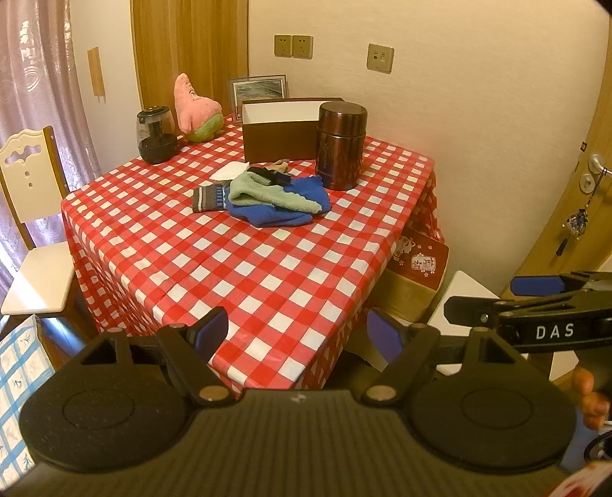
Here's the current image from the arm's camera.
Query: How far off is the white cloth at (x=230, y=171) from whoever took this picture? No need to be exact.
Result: 0.63 m
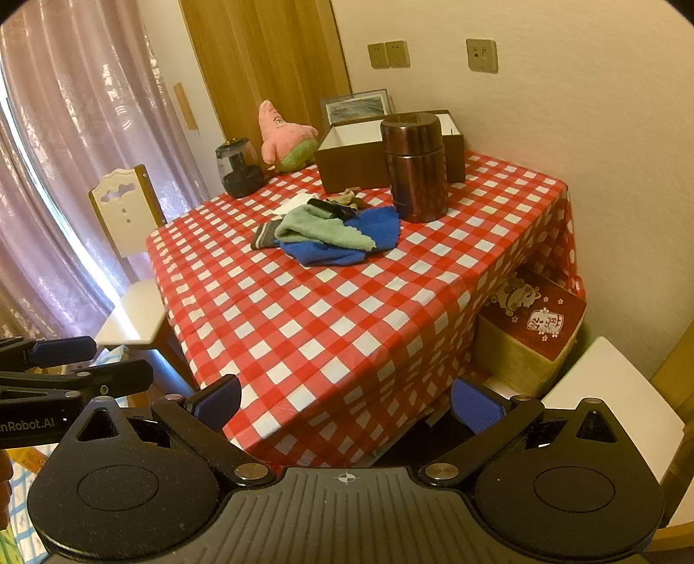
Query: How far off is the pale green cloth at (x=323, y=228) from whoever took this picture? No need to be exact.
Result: 0.56 m
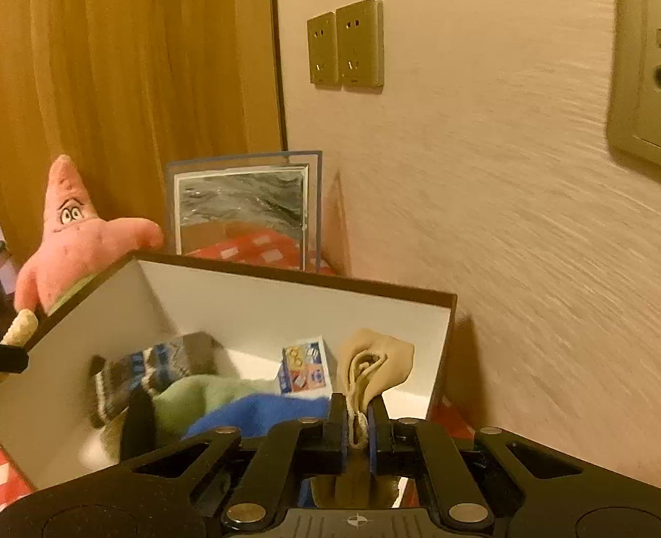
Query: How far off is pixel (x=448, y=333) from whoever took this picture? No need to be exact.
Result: 0.22 m
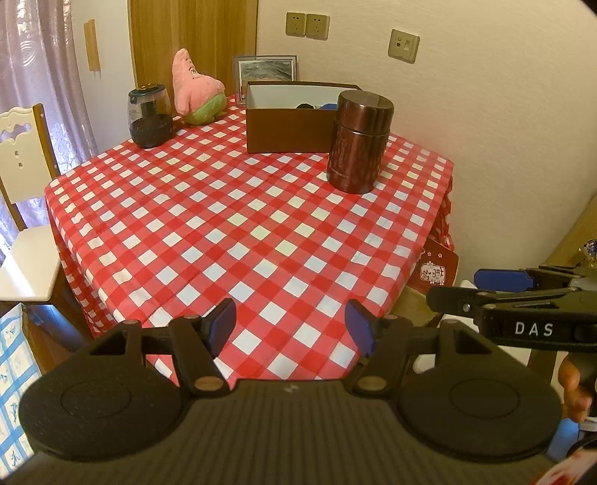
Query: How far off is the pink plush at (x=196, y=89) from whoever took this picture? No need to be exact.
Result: 0.67 m
